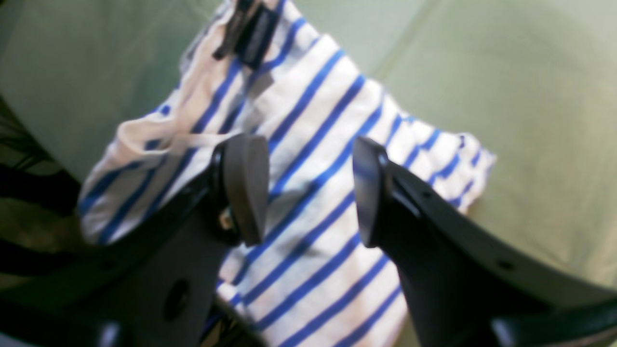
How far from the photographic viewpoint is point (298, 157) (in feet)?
0.652

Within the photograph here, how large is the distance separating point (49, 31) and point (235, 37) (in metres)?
0.249

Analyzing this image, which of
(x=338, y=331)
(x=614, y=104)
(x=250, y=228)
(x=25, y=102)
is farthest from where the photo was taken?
(x=25, y=102)

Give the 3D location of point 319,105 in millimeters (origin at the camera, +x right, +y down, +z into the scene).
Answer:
(8, -52, 201)

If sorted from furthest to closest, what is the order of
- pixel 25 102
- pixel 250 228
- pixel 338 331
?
1. pixel 25 102
2. pixel 338 331
3. pixel 250 228

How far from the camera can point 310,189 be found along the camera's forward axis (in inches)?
7.57

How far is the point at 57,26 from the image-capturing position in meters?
0.289

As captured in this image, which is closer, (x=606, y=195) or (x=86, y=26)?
(x=606, y=195)

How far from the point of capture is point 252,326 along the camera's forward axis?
189 millimetres

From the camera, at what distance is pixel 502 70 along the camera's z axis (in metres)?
0.235

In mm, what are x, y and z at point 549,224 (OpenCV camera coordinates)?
(182, 39, 198)

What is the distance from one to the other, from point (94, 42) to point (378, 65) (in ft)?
0.984

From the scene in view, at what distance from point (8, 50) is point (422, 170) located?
454mm

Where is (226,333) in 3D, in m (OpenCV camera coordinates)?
(-0.063, 0.122, 0.201)

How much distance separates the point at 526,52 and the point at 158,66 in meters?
0.351

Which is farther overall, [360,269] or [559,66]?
[559,66]

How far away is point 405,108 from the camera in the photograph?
9.11 inches

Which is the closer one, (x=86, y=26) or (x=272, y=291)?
(x=272, y=291)

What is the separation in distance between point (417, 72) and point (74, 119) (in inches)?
13.31

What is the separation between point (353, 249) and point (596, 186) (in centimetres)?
19.8

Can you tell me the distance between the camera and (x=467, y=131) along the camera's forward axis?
222 millimetres

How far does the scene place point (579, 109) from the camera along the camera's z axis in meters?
0.221

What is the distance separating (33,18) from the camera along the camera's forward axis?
294 mm
